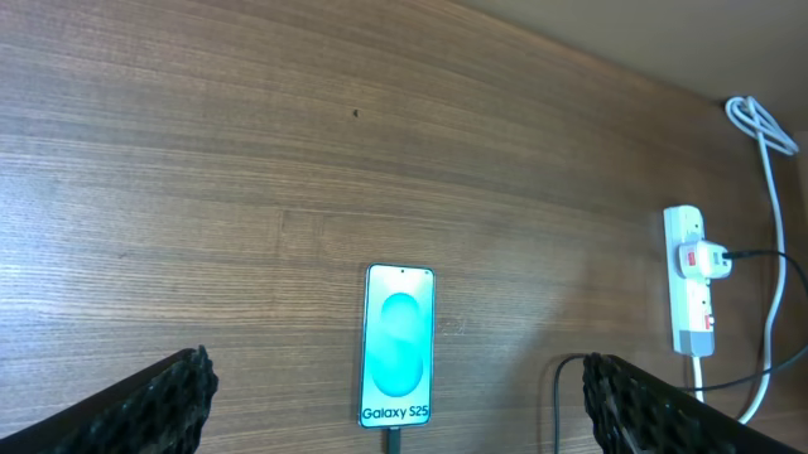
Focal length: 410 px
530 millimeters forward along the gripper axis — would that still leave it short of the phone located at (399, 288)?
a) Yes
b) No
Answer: b)
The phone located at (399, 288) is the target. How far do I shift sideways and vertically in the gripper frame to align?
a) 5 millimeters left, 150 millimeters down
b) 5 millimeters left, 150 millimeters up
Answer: a)
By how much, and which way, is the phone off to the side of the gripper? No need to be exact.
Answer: 5 millimeters left
